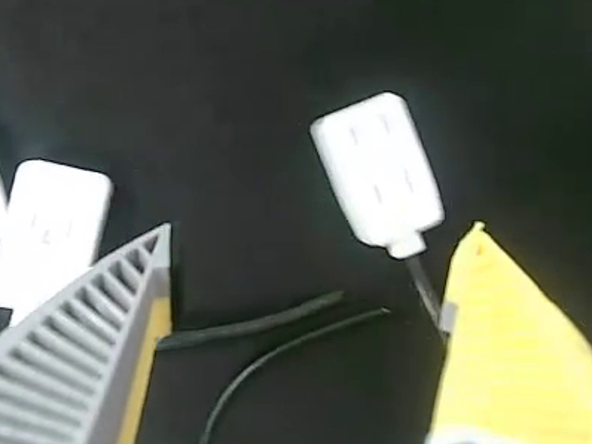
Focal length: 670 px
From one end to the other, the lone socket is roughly 59 mm.
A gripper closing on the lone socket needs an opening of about 35 mm.
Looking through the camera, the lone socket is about 240 mm away.
